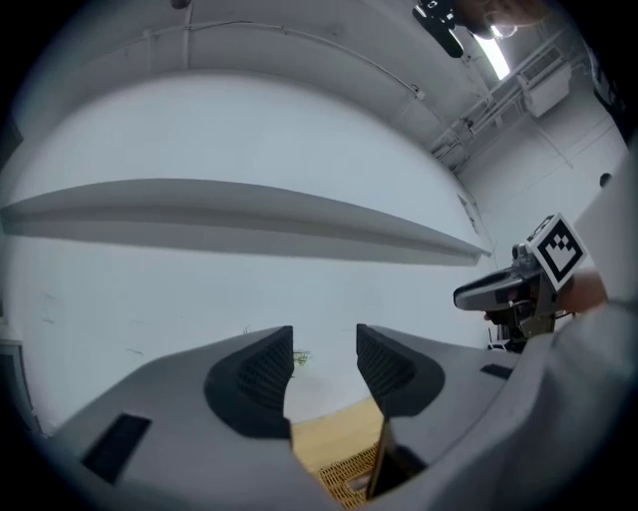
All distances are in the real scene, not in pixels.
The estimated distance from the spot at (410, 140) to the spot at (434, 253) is 1494 mm.
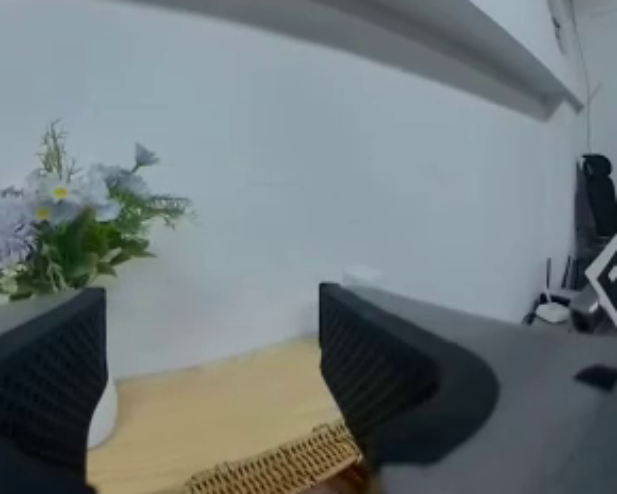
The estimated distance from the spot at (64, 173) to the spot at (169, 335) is 339 mm.
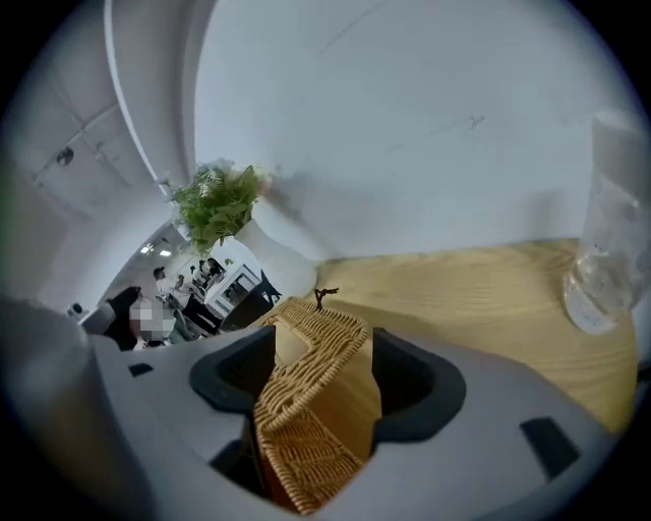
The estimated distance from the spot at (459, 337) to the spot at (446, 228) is 130 mm.
